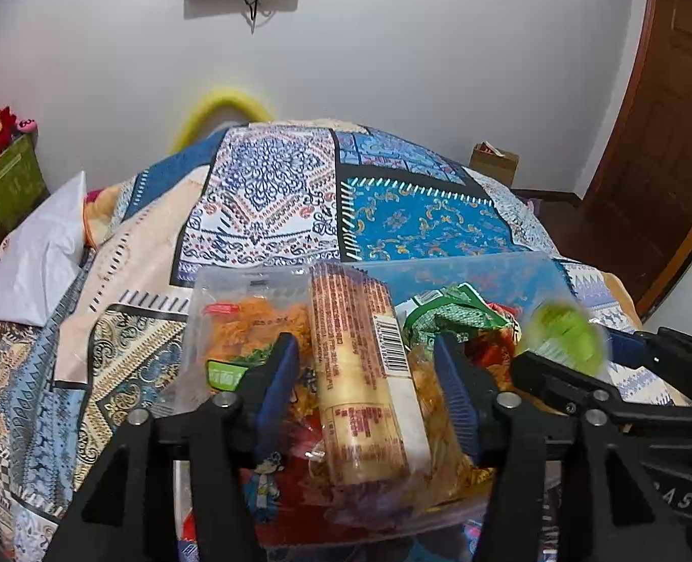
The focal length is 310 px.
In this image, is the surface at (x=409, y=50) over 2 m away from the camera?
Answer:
no
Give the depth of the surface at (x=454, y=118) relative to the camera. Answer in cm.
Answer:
Its depth is about 119 cm.
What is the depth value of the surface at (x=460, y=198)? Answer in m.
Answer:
Around 0.39 m.
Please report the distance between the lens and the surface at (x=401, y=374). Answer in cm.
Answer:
13 cm from the camera.
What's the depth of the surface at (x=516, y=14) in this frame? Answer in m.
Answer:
Looks like 0.81 m.
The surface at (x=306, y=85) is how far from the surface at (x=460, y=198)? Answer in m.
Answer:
Best guess: 0.92 m.
